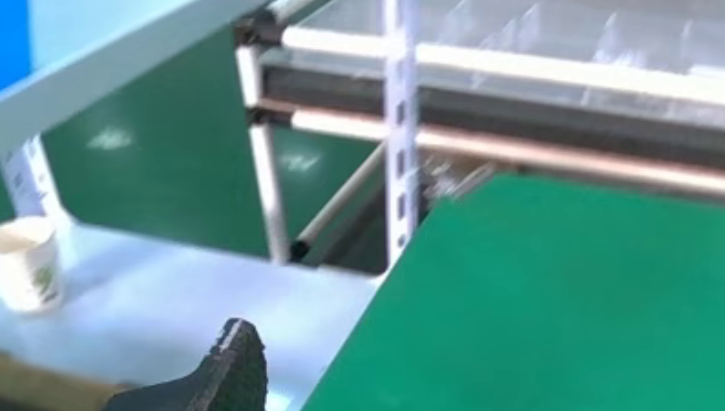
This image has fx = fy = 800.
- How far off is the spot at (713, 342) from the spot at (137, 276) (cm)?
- Approximately 61.8 cm
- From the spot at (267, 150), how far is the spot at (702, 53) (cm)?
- Approximately 63.8 cm
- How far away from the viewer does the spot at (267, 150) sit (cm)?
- Approximately 123.9 cm
